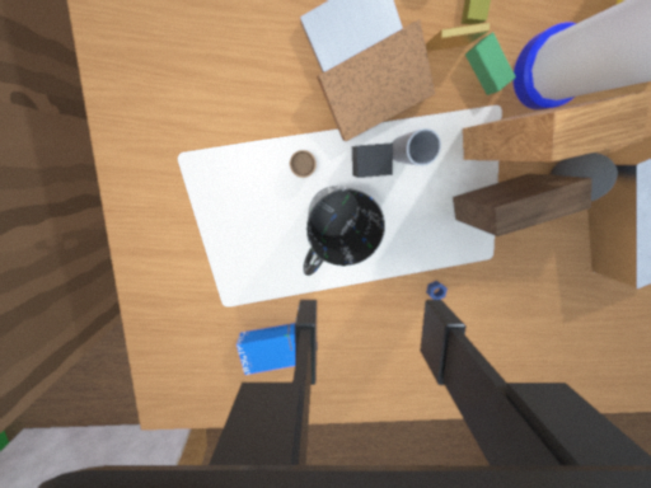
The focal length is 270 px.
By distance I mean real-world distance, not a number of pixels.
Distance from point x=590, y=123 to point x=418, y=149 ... 155 millimeters
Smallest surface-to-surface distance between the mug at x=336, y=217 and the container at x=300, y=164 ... 22 millimeters
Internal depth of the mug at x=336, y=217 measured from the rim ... 94 millimeters
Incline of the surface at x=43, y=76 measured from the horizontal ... 90 deg
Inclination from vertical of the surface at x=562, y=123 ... 89 deg
